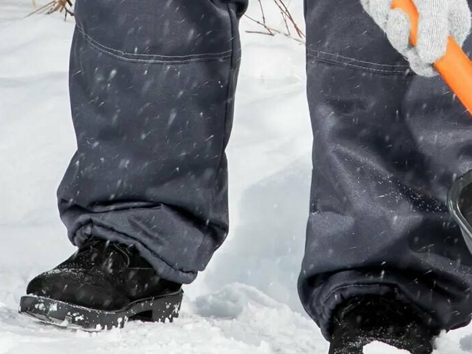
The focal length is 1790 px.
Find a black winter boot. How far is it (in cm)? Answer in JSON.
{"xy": [101, 289], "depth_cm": 265.8}
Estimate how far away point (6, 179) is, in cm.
333.6
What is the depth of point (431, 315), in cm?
263.3
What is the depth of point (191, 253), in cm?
275.7
